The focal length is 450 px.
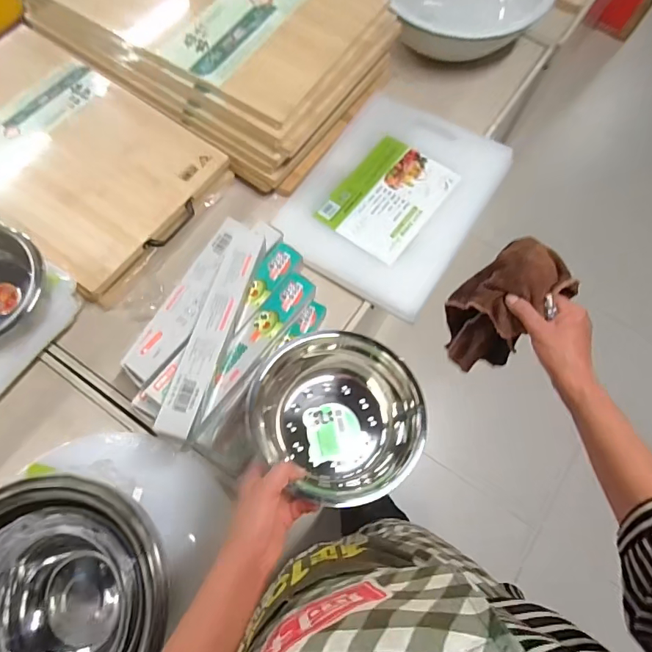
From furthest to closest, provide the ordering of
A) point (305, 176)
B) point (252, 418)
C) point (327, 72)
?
1. point (305, 176)
2. point (327, 72)
3. point (252, 418)

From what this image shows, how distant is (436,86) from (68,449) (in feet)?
3.398

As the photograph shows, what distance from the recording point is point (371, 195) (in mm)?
867

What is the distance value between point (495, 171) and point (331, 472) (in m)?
0.672

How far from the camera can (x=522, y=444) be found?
1310 millimetres

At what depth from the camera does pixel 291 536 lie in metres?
1.135

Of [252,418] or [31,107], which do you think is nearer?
[252,418]

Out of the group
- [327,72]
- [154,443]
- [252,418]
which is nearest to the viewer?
[252,418]

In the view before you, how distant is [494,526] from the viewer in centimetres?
135.0

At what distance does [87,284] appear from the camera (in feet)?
2.483

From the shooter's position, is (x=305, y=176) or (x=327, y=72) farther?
(x=305, y=176)

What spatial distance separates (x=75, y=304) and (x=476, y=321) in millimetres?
650

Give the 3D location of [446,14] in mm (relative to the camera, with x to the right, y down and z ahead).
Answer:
(270, -702, 1005)

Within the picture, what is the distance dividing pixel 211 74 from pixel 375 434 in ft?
2.204

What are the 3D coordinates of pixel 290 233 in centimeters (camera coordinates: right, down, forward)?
(-6.8, -17.6, 84.5)

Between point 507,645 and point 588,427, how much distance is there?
276mm

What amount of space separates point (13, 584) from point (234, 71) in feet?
2.738

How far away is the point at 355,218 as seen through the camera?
85.0 centimetres

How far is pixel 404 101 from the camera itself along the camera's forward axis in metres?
1.012

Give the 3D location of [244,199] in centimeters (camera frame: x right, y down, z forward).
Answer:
(-16.1, -25.1, 88.2)

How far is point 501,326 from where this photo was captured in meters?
0.515

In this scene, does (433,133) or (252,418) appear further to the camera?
(433,133)

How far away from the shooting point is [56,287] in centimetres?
73.3
